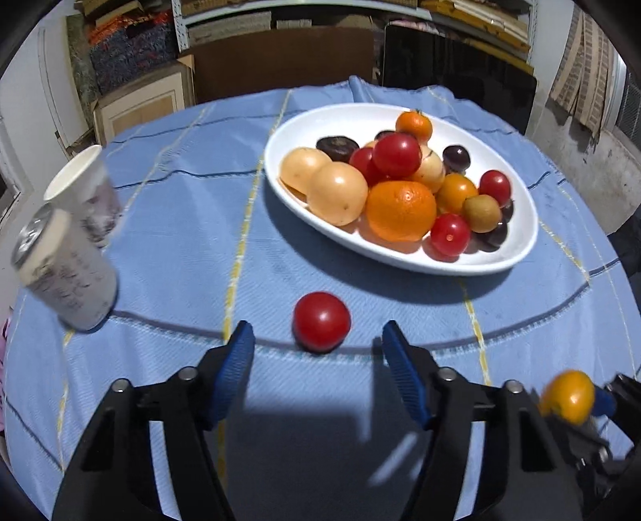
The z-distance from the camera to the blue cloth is 17.2 cm.
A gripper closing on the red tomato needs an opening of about 3.0 cm.
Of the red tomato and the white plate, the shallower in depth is the red tomato.
